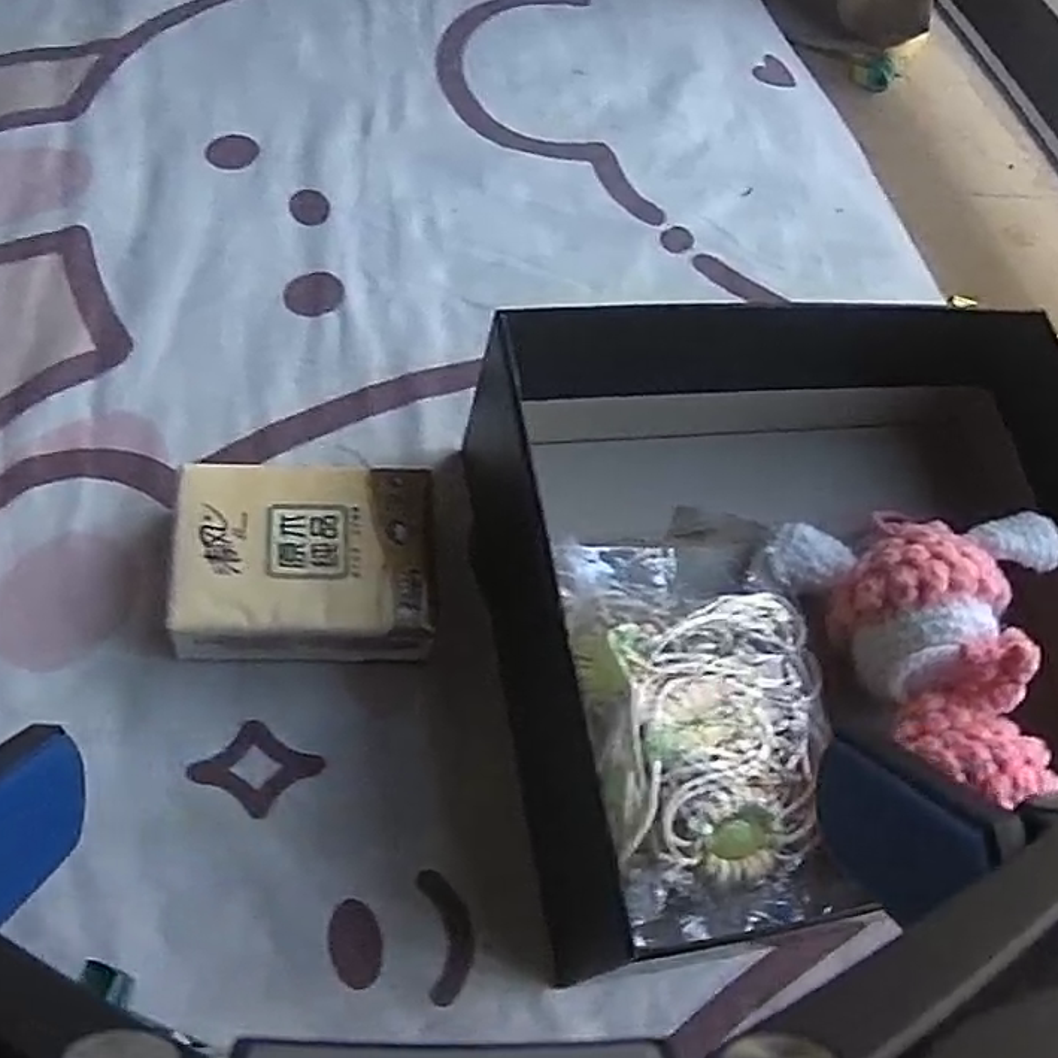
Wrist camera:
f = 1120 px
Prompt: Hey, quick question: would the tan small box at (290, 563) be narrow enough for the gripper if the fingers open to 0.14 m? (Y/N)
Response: Y

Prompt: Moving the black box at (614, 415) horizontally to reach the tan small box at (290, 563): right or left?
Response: left

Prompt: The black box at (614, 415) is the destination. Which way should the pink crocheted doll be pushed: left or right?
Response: left

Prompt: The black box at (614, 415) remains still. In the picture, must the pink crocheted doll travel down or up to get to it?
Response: up

